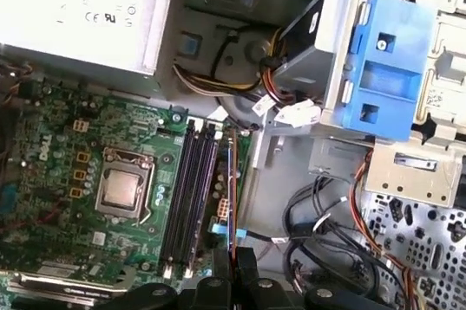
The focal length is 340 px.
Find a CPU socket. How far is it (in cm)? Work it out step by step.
Location: (122, 196)
Opposite edges: (121, 216), (131, 153)
Apparent size = √((131 − 121)² + (216 − 153)²) = 64 px
True size ≈ 6.5 cm
Distance from the camera = focal length × true size ÷ apparent size = 340 × 6.5 ÷ 64 = 34.5 cm
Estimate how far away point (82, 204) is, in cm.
35.0
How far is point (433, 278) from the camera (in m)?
0.271
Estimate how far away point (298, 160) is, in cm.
37.7
